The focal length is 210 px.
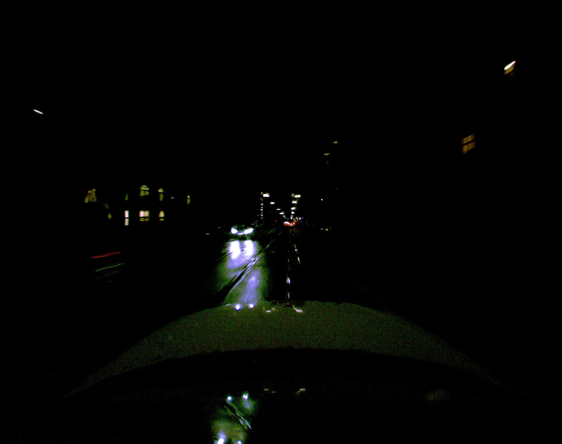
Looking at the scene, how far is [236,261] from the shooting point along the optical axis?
808 centimetres

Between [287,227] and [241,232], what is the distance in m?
39.0

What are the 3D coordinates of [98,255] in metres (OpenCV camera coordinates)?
(-4.16, 0.77, 4.70)

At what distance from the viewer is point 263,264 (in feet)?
25.1

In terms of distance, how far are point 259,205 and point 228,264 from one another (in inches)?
2116

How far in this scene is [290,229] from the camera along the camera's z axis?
59.6m

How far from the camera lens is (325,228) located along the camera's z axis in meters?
29.6

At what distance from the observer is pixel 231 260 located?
8.43 meters

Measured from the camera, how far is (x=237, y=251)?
11.1 meters

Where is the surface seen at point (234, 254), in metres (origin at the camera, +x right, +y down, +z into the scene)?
(-2.38, 1.57, 9.93)

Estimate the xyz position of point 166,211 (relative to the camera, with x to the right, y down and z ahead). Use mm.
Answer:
(-18664, -1397, 33070)

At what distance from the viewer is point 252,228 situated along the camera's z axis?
848 inches

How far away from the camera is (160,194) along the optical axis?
3223 centimetres

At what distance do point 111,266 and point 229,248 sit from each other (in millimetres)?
7362

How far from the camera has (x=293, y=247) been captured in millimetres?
12534
